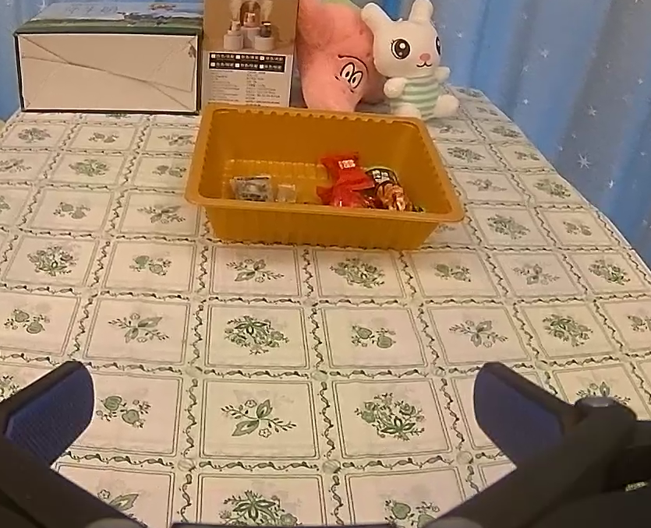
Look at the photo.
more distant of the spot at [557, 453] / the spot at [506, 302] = The spot at [506, 302].
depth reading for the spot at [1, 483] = 0.066 m.
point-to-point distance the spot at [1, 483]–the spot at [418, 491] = 0.370 m.
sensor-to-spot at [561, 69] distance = 1.065 m.
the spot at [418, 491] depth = 0.393 m.
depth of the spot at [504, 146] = 0.851 m.
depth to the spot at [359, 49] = 0.832 m.
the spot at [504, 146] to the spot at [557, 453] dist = 0.833 m.
